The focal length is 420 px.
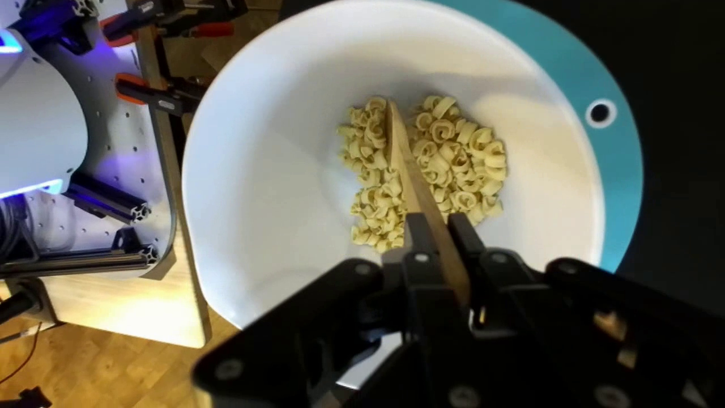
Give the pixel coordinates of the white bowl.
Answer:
(260, 170)

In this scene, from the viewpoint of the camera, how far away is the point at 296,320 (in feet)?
0.32

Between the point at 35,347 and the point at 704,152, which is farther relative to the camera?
the point at 35,347

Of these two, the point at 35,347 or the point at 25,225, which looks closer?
the point at 25,225

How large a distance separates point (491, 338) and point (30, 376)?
3078 millimetres

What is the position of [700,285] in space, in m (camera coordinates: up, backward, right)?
(-0.073, -0.377, 0.303)

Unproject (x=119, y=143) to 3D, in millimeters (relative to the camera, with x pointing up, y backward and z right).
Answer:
(73, -498, -294)

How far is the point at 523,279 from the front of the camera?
117 mm

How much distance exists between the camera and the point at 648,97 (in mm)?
340

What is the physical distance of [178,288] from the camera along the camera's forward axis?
1.875ft

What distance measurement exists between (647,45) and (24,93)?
58.0cm

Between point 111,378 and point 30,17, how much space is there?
2.16 metres

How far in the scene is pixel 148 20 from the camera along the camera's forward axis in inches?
15.65

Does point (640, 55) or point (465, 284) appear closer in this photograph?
point (465, 284)

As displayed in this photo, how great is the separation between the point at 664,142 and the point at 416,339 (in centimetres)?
35.9

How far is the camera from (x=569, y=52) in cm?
21.4

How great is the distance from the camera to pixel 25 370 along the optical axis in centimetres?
231.9

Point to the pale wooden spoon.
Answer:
(418, 190)

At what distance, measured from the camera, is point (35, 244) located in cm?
55.2
